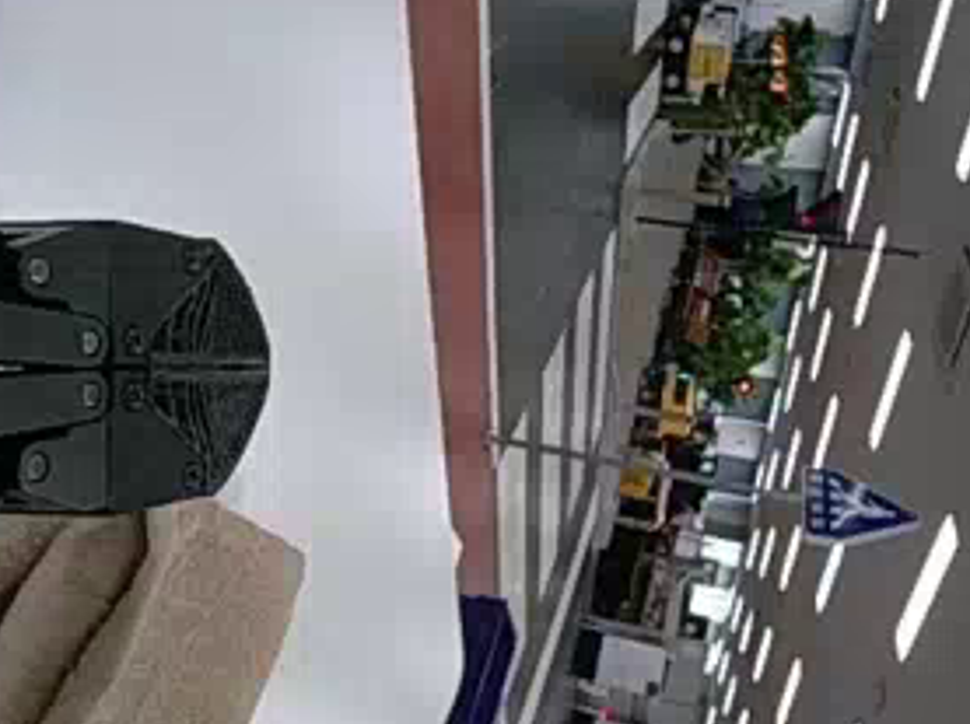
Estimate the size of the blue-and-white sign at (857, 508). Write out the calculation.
Real size ≈ 46.0 cm
Edge pixels: (806, 503), (914, 514)
Apparent size = √((914 − 806)² + (514 − 503)²) = 109 px
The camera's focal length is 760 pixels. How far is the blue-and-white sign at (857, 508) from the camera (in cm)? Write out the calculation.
Distance from the camera = focal length × real size / apparent size = 760 × 46.0 / 109 = 320.7 cm
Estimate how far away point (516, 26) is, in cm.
322.7
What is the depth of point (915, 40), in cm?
757.0
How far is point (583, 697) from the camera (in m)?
8.298
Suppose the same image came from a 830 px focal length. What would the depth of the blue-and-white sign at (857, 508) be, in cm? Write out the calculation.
Distance from the camera = focal length × real size / apparent size = 830 × 46.0 / 109 = 350.3 cm
